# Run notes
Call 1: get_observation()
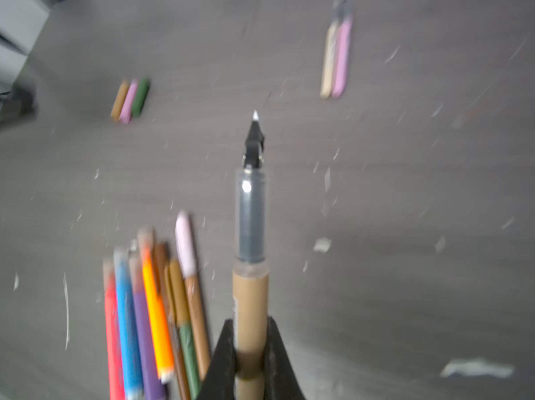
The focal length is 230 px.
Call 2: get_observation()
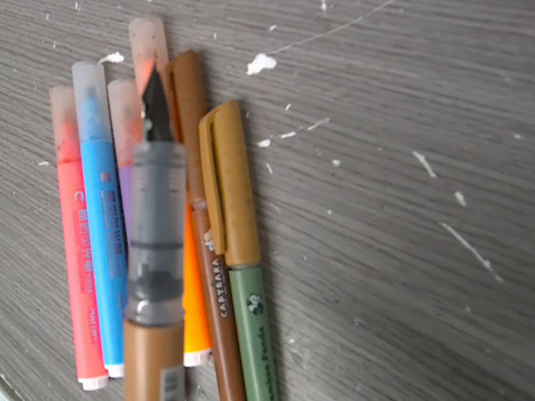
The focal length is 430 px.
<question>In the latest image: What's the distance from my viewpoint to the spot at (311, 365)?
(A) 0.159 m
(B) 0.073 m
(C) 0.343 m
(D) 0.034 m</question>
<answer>(A) 0.159 m</answer>
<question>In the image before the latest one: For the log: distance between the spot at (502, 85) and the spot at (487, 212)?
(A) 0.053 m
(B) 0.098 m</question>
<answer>(B) 0.098 m</answer>
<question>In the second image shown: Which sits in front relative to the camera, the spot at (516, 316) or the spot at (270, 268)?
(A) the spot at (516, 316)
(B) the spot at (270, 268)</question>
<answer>(A) the spot at (516, 316)</answer>
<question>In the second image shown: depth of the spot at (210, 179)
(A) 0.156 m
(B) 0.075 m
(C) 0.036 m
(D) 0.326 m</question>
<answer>(A) 0.156 m</answer>
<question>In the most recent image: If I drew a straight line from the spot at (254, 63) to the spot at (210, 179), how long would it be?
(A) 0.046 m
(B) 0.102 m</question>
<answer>(A) 0.046 m</answer>
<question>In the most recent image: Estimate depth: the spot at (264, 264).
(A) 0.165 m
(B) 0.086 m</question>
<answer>(A) 0.165 m</answer>
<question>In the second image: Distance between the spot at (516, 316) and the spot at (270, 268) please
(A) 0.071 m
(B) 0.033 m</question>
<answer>(A) 0.071 m</answer>
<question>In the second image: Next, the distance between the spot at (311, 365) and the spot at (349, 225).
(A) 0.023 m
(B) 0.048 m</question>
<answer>(B) 0.048 m</answer>
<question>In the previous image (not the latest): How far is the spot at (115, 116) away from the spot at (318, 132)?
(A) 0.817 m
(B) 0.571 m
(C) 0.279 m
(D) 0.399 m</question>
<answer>(C) 0.279 m</answer>
